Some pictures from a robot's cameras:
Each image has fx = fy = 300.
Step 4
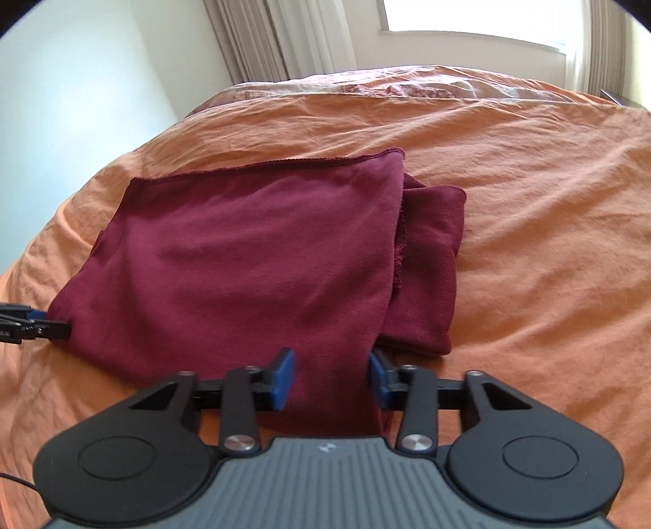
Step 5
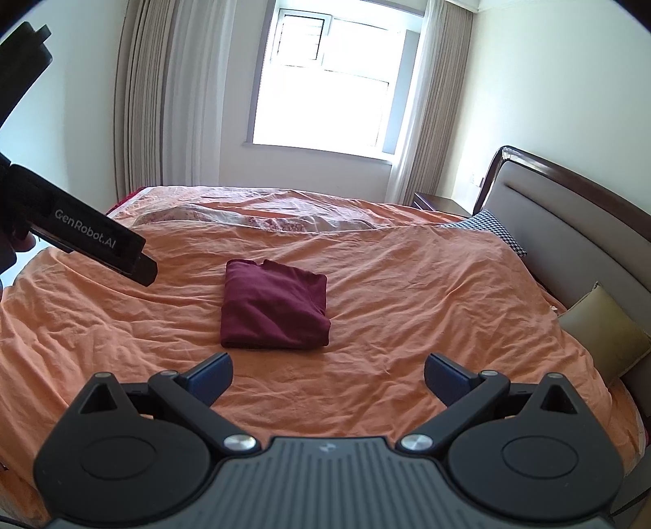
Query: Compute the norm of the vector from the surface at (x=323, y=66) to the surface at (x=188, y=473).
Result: approx. 129.0in
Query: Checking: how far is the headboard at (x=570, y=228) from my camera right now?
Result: approx. 41.6in
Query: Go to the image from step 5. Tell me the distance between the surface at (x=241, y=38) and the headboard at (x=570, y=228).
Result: approx. 114.3in
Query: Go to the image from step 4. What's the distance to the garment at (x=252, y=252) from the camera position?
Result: approx. 9.4in
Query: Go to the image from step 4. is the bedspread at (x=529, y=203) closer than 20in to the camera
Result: yes
